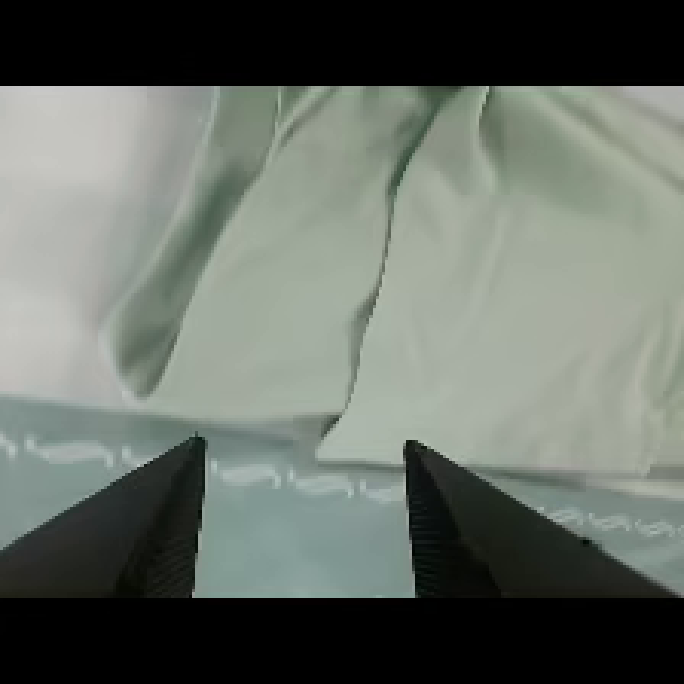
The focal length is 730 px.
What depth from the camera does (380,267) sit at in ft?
1.00

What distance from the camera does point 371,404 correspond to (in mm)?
317

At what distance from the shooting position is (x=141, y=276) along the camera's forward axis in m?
0.27

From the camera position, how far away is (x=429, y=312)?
31.7cm

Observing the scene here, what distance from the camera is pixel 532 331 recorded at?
0.34m

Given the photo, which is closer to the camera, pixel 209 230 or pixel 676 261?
pixel 209 230

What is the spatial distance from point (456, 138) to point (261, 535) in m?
0.18

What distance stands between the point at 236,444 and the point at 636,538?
0.783 ft

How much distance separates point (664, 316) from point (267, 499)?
0.22m

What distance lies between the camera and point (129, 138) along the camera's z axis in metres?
0.26

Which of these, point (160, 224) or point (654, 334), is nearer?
point (160, 224)

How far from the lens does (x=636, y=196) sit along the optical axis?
1.135ft

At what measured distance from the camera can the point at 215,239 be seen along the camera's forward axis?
0.27 meters

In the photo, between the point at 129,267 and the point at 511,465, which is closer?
the point at 129,267

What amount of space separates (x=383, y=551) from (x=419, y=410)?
68 mm

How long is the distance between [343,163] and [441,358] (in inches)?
3.80

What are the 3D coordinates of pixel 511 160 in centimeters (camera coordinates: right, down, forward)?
(8.3, -8.3, 31.6)

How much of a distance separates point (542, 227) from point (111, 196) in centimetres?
18.7

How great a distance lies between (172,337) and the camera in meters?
0.27

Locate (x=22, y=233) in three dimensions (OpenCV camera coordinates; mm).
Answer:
(-101, -41, 249)

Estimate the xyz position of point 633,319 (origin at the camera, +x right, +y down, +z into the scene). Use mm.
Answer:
(156, -17, 362)
